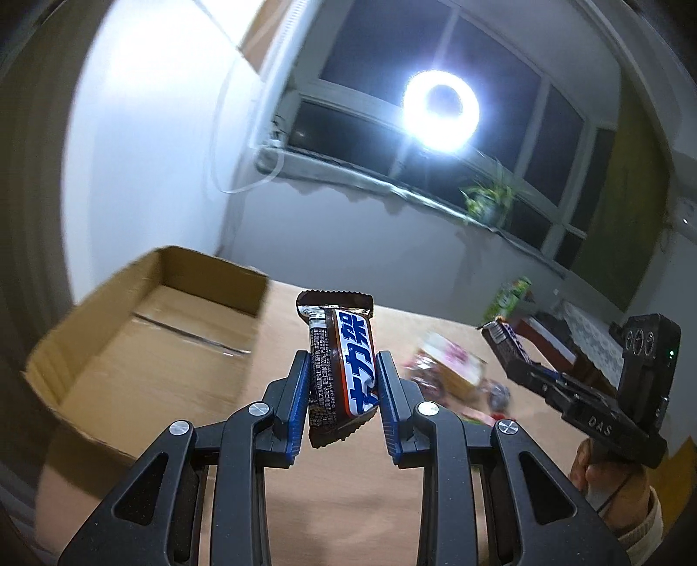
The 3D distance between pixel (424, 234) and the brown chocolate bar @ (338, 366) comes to 84.5cm.
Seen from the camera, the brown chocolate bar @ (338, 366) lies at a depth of 10.6cm.
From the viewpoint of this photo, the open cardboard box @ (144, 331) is 23.6cm away.
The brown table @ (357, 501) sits 16.9cm from the camera.
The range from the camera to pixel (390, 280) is 93.1cm.
